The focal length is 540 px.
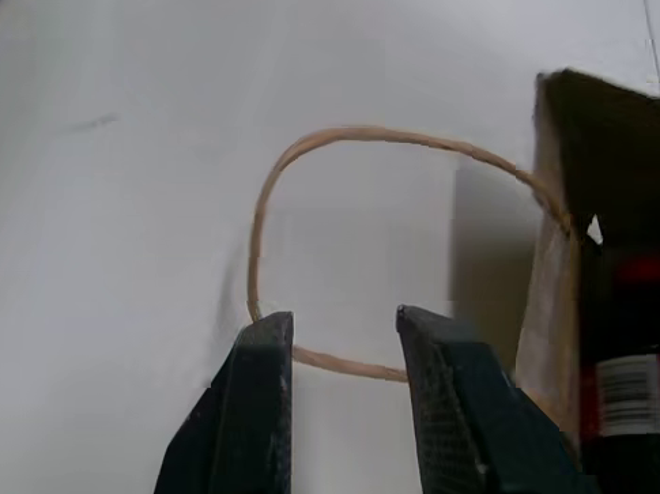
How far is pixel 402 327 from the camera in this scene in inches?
3.85

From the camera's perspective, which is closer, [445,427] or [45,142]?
[445,427]

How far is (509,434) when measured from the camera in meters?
0.063

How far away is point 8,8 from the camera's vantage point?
0.181 m

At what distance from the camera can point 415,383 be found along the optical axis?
8.8 centimetres

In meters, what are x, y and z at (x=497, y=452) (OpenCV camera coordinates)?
(0.019, 0.023, 0.061)

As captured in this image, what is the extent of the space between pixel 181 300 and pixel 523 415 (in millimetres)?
123

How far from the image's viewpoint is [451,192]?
25.1cm

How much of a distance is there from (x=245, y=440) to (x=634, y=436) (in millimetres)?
149

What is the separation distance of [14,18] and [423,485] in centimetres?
19.6

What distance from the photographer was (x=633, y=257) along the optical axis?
194 millimetres

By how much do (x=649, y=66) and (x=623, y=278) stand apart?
0.348m

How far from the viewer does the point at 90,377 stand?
14.3 cm

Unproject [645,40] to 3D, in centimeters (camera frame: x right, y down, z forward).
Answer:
(26.5, -17.3, 47.7)

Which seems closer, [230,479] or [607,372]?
[230,479]

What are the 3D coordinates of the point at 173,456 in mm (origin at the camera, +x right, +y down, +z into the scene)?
(-19, 26, 63)

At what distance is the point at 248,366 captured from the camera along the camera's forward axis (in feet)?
0.245

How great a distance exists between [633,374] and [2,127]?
214 mm

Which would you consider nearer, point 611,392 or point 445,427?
point 445,427

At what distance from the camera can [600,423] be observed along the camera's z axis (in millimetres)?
174
